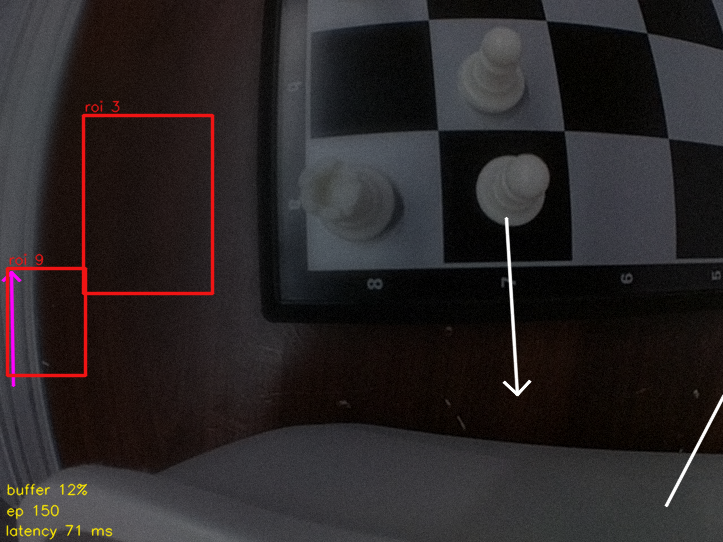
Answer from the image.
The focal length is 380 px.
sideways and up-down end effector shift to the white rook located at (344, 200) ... 0.5 centimeters left; 7.2 centimeters up
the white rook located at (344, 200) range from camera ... 6.4 centimeters
